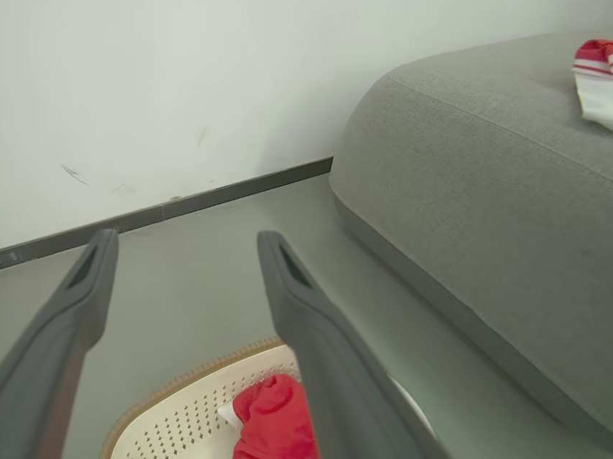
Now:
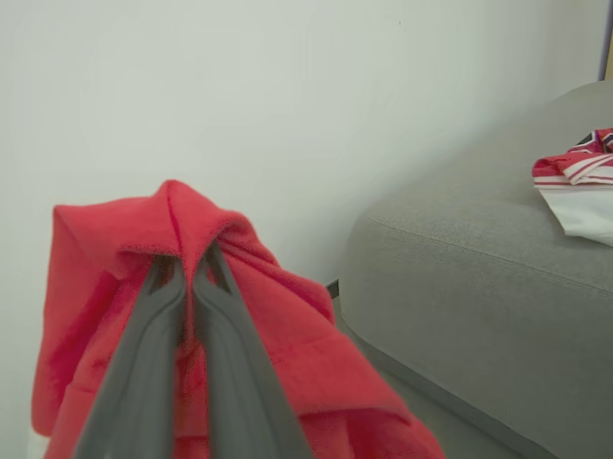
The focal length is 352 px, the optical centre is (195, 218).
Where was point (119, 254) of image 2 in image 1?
moved
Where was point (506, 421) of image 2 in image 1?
[448, 285]
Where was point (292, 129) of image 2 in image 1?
out of view
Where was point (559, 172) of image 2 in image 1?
[604, 57]
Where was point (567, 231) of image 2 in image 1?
[585, 113]
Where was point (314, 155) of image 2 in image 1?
[354, 7]
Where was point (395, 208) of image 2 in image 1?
[421, 71]
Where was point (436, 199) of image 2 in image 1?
[466, 68]
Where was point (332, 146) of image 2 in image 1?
[376, 1]
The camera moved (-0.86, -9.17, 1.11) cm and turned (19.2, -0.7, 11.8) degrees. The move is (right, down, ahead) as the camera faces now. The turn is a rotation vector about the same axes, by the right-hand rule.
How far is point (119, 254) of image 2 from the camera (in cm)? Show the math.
Same point in image 1: it moved, so can't triangulate
Depth by eye ≈ 9.2 cm
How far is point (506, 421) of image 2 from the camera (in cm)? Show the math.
Same point in image 1: (448, 285)
Lens distortion: too large to triangulate
Depth by eye ≈ 44.5 cm
